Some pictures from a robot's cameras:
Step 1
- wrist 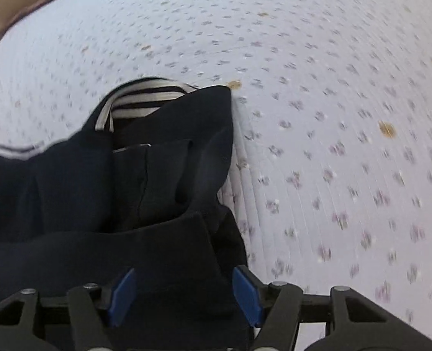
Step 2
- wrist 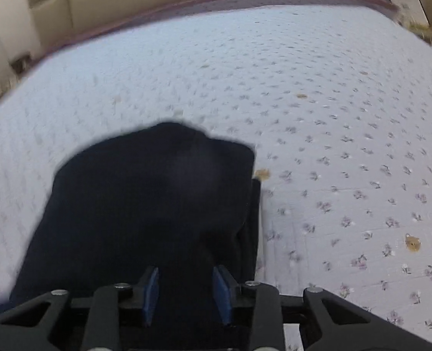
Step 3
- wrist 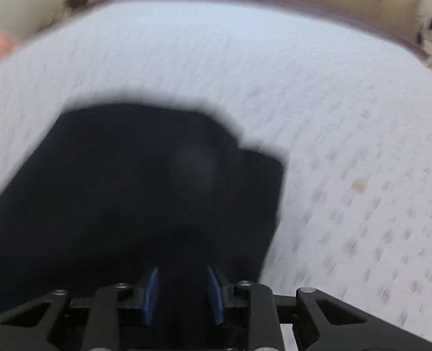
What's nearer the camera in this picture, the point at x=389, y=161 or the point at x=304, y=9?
point at x=389, y=161
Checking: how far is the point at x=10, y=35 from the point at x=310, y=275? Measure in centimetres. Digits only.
196.1
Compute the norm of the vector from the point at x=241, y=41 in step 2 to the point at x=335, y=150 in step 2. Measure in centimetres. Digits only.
59.6
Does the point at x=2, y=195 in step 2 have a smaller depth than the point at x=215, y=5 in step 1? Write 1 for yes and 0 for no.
1
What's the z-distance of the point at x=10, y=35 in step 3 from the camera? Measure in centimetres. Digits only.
128.8
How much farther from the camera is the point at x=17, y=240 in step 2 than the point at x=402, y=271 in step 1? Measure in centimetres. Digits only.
15.1
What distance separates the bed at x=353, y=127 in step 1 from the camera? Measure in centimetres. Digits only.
33.0
